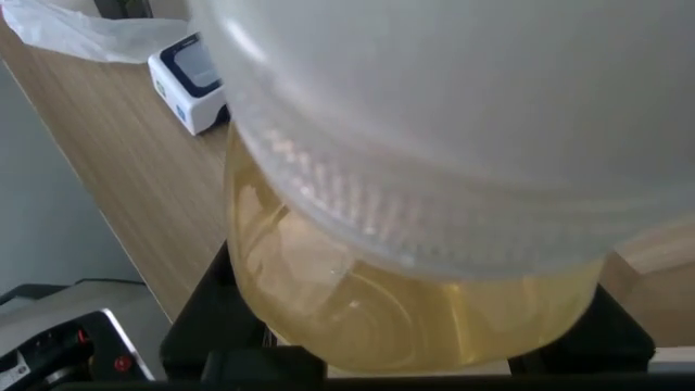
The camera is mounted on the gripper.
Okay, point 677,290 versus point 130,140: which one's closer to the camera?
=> point 677,290
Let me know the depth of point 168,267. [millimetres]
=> 352 mm
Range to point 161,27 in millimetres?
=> 442 mm
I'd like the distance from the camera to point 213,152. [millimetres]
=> 424 mm
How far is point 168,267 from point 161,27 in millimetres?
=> 302 mm
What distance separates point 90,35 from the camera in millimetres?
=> 403 mm
